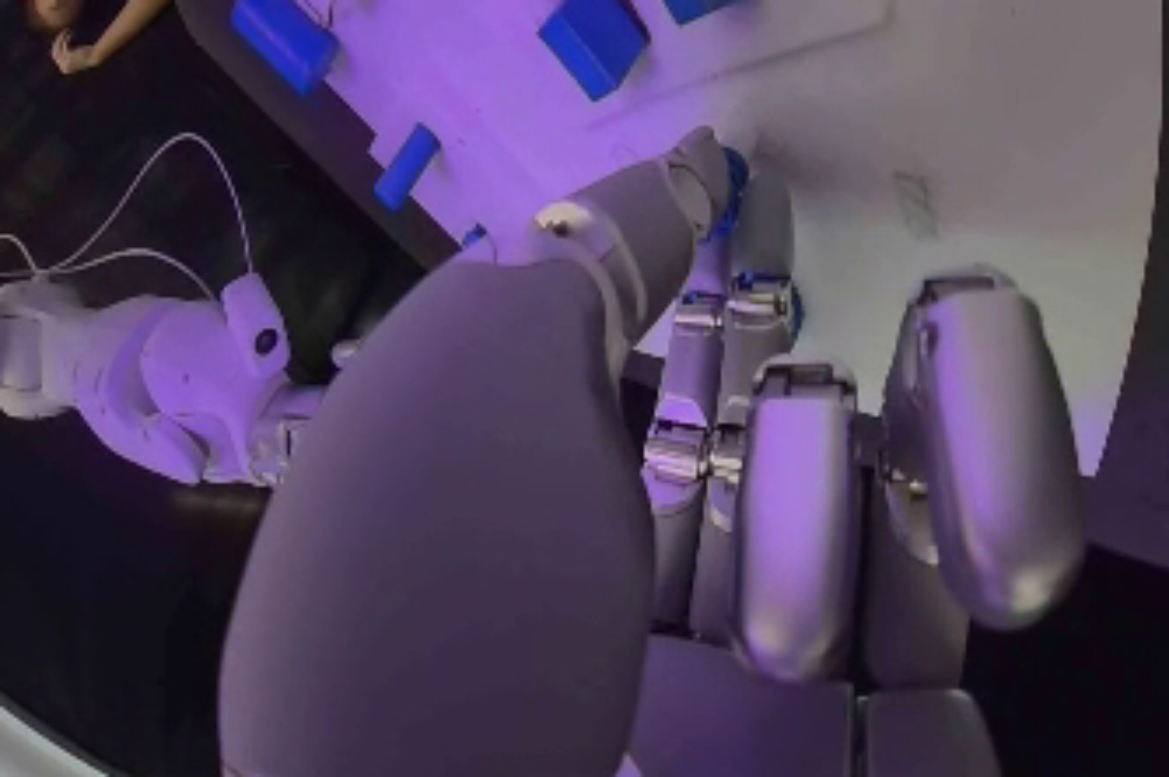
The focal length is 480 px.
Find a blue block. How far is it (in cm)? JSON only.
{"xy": [593, 29], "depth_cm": 10.2}
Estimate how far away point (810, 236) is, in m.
0.143
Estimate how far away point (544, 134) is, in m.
0.192
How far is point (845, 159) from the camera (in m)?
0.111
